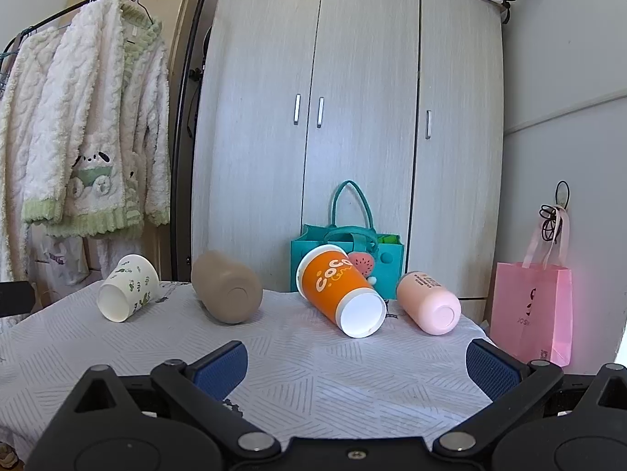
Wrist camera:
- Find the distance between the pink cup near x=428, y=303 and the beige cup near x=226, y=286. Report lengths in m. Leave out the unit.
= 0.242
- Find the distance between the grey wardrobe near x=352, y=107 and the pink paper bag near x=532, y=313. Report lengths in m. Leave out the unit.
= 0.826
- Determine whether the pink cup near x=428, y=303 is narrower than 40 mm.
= No.
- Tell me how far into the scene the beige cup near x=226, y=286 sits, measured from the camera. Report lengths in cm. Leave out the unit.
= 37.4
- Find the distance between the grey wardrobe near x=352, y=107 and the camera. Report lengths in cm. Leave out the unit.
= 100.5
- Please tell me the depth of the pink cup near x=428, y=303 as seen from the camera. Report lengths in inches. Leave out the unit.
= 16.1
